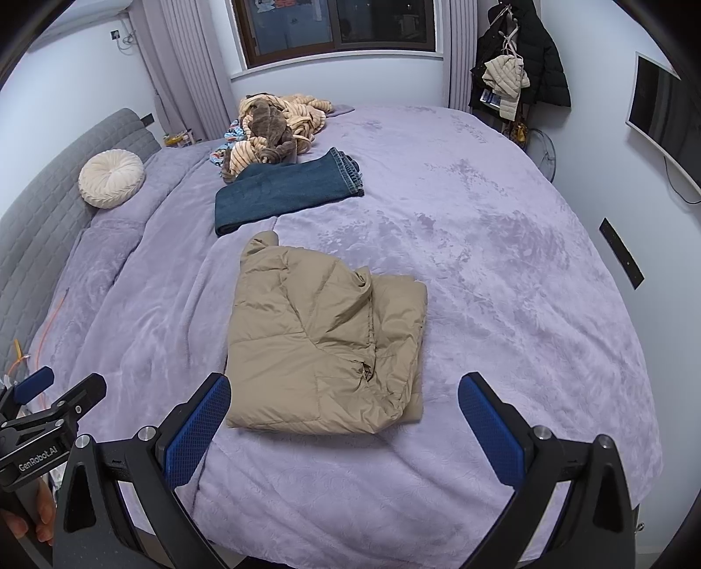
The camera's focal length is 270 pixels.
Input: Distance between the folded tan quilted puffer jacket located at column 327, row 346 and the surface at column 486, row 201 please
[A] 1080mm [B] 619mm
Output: B
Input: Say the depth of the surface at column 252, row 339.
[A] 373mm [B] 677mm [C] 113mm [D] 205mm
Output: A
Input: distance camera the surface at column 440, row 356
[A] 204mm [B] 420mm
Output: B
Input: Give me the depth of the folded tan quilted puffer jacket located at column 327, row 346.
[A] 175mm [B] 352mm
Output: B
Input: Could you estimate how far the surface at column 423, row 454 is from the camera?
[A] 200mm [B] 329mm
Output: B
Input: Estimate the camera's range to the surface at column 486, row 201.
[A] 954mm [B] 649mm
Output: B
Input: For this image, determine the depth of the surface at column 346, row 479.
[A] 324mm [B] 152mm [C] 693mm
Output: A
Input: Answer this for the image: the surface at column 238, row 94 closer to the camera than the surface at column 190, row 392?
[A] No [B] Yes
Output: A
